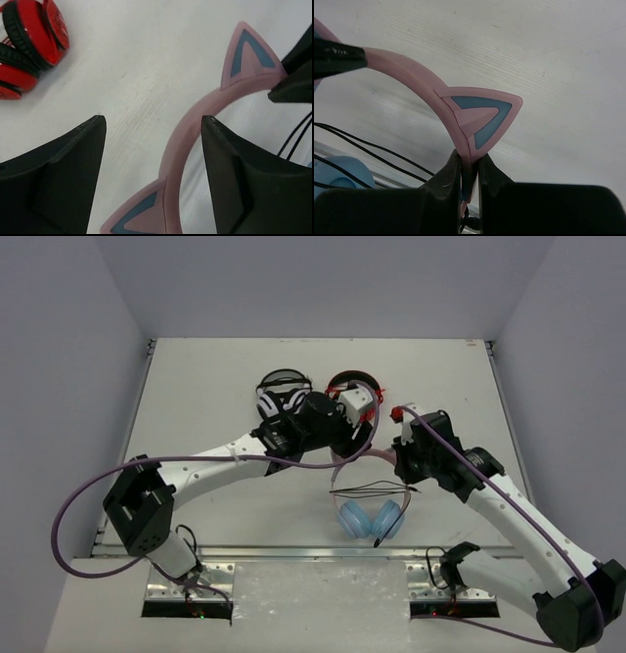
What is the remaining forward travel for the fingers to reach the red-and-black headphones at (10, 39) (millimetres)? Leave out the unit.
137

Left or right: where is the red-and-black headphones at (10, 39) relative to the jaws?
left

